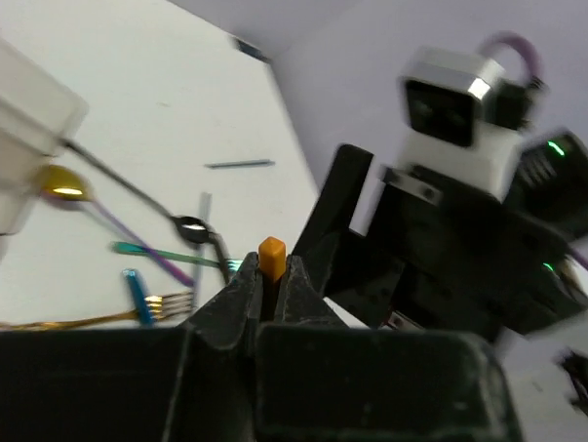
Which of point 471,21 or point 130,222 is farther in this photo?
point 471,21

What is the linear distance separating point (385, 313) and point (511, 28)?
746 millimetres

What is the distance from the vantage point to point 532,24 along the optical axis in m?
0.709

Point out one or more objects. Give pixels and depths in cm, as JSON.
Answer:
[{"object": "black spoon", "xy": [189, 227], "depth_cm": 49.0}, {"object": "orange chopstick", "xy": [271, 258], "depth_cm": 12.1}, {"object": "gold spoon", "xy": [63, 184], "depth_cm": 36.6}]

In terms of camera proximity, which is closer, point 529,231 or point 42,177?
point 529,231

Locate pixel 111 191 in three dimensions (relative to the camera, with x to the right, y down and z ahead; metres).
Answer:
(-0.204, -0.033, 0.424)

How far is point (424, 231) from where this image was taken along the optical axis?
0.208 metres

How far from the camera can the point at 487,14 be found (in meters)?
0.741

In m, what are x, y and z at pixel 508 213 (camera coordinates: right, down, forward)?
(0.101, -0.004, 0.179)

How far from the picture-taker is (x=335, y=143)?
911 mm

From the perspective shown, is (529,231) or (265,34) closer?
(529,231)

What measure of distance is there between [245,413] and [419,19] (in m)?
0.905

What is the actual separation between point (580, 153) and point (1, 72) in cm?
48.5

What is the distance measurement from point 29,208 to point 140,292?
0.132 meters

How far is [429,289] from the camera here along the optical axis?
0.216m

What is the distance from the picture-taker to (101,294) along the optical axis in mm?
373

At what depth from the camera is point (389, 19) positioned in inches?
32.60

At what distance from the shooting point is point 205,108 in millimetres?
632
